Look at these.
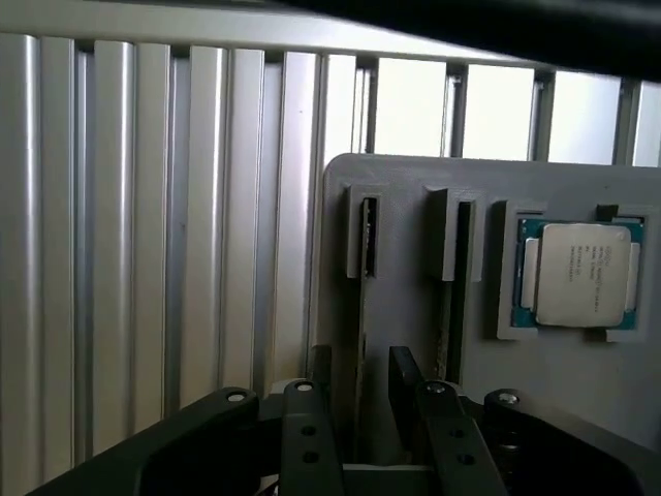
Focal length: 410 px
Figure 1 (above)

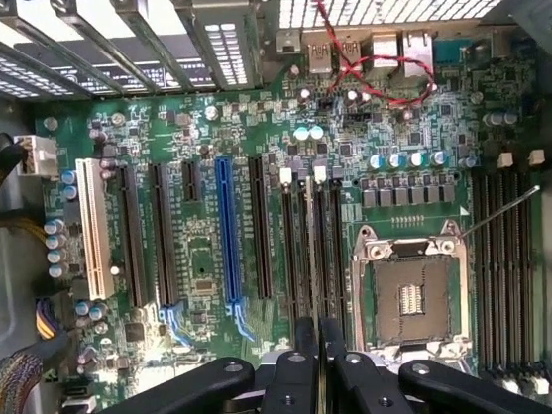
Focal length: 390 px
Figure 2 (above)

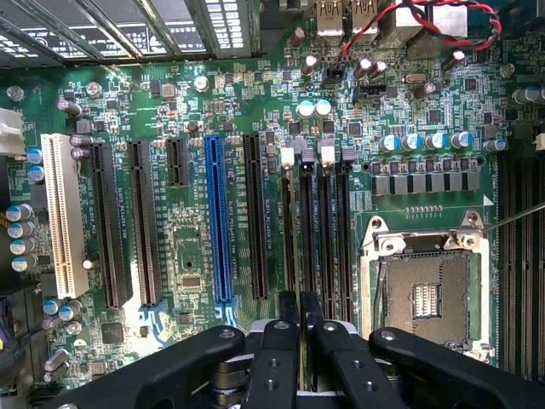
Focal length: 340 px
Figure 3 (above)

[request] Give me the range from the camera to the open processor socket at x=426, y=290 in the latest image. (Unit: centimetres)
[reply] about 19.4 cm
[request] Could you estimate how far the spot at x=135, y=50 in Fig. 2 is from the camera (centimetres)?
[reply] about 17.9 cm
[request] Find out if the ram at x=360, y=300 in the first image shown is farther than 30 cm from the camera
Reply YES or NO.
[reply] NO
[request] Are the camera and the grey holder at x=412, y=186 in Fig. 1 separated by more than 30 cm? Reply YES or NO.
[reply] NO
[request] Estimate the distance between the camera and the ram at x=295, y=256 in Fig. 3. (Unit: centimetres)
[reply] about 19.0 cm
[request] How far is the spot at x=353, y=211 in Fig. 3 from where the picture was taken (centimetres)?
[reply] about 19.1 cm
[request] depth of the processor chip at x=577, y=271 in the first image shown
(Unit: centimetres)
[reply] about 16.5 cm
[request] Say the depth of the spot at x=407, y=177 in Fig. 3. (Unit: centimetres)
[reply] about 18.6 cm
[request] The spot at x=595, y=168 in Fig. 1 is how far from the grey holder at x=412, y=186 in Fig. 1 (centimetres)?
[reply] about 8.2 cm
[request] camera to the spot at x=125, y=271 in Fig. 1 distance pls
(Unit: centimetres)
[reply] about 18.3 cm
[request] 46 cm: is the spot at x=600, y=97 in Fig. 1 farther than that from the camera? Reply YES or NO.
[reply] NO
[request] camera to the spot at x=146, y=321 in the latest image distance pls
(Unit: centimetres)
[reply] about 19.3 cm
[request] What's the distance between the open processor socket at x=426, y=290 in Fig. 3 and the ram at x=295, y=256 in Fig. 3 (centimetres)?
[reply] about 8.0 cm
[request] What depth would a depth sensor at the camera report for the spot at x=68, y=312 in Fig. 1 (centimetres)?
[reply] about 18.3 cm
